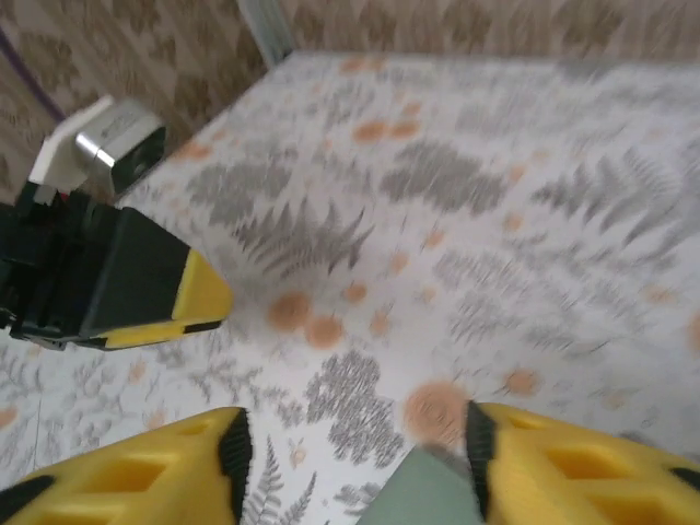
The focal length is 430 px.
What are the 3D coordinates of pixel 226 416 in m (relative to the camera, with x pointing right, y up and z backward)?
(-0.025, -0.030, -0.083)

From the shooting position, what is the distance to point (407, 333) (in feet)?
1.00

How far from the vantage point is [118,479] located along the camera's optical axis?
69 millimetres

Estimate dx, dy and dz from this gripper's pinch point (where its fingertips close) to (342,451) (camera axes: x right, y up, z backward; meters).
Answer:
(-0.008, -0.082, -0.173)

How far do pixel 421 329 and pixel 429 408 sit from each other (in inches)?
2.24

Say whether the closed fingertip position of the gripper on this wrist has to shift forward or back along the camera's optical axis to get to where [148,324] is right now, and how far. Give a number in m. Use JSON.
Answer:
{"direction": "forward", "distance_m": 0.095}

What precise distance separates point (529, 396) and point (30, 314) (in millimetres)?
256

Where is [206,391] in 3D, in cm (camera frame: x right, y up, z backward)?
(-11.3, -9.9, -32.7)

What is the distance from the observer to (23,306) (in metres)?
0.17

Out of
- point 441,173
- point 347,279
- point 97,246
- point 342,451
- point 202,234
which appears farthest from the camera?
point 202,234

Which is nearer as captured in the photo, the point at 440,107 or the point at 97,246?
the point at 97,246

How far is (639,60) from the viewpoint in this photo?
1.362 ft

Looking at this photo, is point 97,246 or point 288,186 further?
point 288,186

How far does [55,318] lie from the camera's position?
6.92 inches

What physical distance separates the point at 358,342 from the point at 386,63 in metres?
0.42

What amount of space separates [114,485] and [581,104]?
45.8 cm

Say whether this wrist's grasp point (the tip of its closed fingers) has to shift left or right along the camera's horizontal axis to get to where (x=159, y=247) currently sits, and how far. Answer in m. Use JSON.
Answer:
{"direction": "left", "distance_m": 0.091}

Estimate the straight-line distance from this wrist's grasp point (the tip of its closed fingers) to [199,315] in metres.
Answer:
0.14

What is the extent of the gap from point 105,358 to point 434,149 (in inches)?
14.49

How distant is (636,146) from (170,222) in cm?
47.1

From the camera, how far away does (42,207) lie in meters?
0.18

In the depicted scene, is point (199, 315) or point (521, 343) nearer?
point (199, 315)

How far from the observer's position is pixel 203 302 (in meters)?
0.21

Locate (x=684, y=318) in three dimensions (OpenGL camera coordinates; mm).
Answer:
(198, -34, -252)

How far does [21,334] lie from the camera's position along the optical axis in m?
0.18

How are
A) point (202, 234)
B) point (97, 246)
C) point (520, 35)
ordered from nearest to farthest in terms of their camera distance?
point (97, 246)
point (202, 234)
point (520, 35)

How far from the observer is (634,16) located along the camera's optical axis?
41.7 cm
